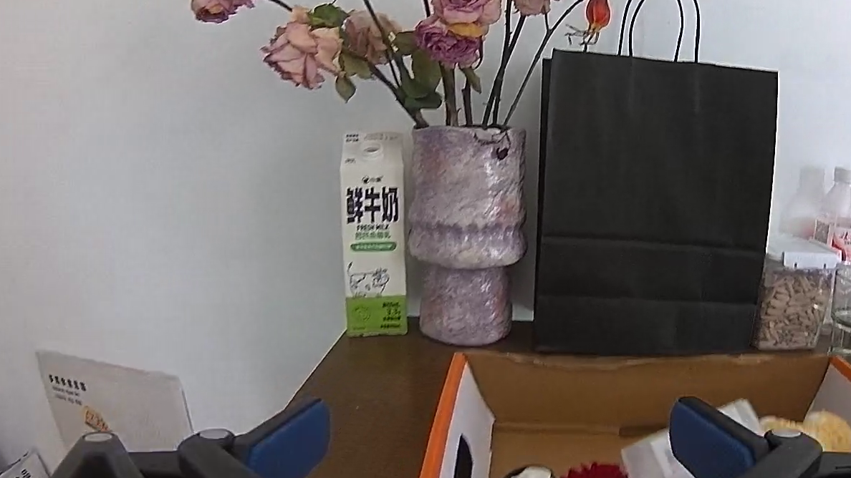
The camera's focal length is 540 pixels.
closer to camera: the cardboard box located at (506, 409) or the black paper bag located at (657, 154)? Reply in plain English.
Of the cardboard box located at (506, 409) and the black paper bag located at (657, 154), the camera is closer to the cardboard box.
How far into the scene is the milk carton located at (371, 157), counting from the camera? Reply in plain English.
The milk carton located at (371, 157) sits 57.3 centimetres from the camera.
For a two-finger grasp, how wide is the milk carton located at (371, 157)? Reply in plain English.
The milk carton located at (371, 157) is approximately 6.9 centimetres in width.
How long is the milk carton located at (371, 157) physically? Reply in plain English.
Judging from the image, the milk carton located at (371, 157) is about 23.2 centimetres long.
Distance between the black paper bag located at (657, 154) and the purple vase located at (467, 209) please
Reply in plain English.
The 3D distance between the black paper bag located at (657, 154) and the purple vase located at (467, 209) comes to 21.0 centimetres.
